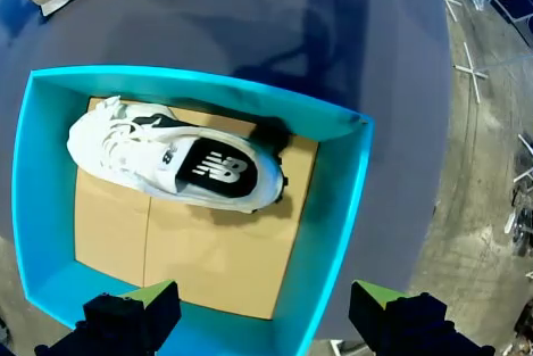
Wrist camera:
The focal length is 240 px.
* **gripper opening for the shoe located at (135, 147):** 7.2 cm
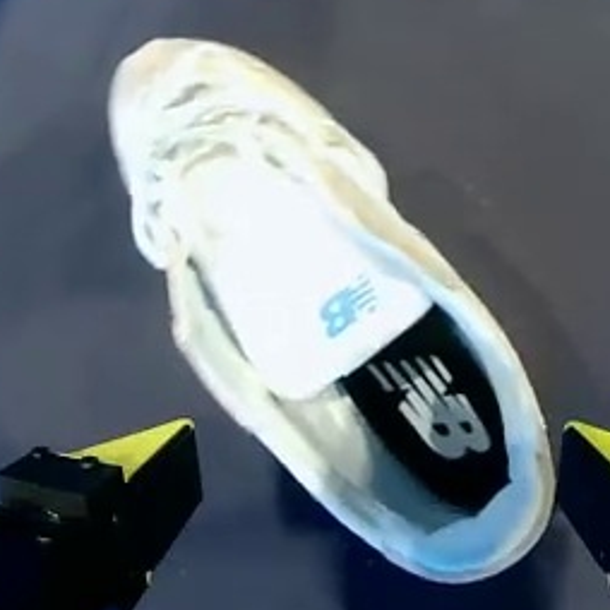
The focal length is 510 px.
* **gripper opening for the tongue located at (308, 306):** 5.0 cm
